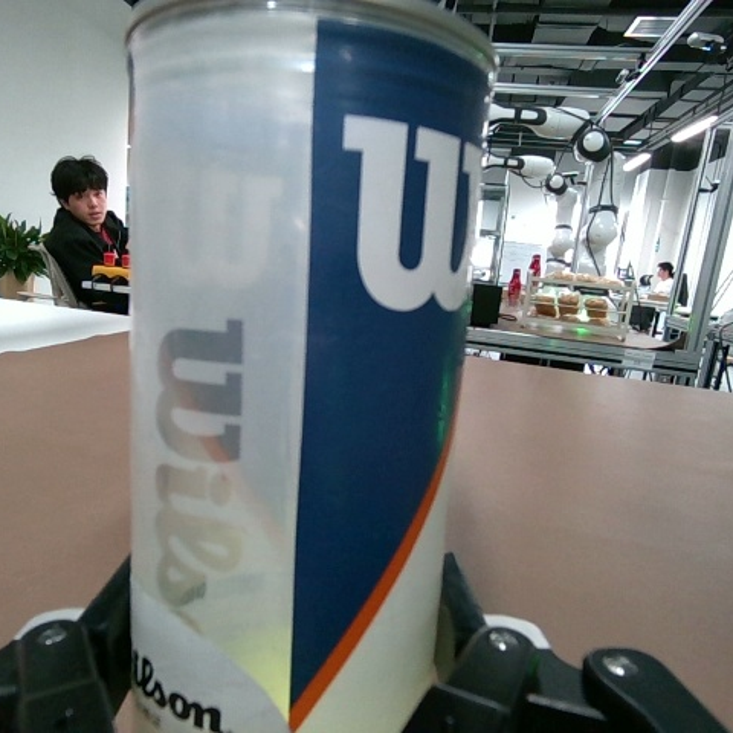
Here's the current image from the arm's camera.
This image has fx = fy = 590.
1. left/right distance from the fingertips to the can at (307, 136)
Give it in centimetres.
0.7cm right
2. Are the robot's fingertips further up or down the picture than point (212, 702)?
up
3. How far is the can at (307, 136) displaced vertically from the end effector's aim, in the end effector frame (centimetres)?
10.1cm up
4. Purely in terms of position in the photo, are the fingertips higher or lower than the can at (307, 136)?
lower
